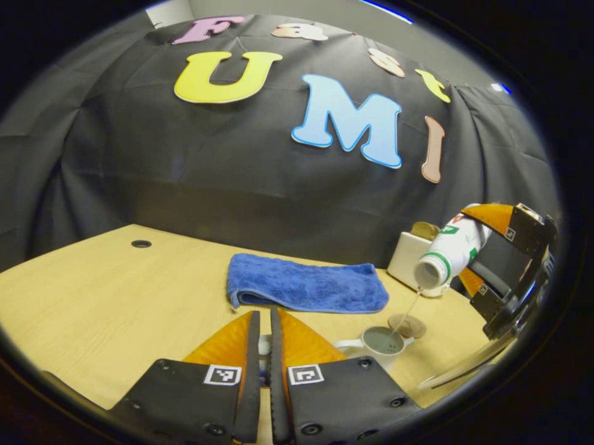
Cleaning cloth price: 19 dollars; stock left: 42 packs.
Operator: What depth does the camera see the table located at [113, 291] at in cm?
Robot: about 21.1 cm
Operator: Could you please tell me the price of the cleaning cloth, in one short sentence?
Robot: The cleaning cloth costs 19 dollars.
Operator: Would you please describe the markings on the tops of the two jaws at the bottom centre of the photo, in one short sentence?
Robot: Each jaw has a white square tag with a black-and-white, code-like pattern on it.
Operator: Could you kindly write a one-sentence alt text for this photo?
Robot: A fisheye view of robot grippers at a light wooden table, with colourful letters on a black cloth backdrop.
Operator: I'd like to know the distance between the spot at [238, 306] and the table located at [113, 291]. Use cm.
Robot: about 23.1 cm
Operator: Give me the range from the camera to the spot at [197, 303]. Use cm.
Robot: about 28.3 cm
Operator: Give me the depth of the spot at [151, 288]. Use cm.
Robot: about 27.3 cm
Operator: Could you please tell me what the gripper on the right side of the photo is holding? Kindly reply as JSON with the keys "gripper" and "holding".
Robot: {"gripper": "right", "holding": "white bottle with green markings"}
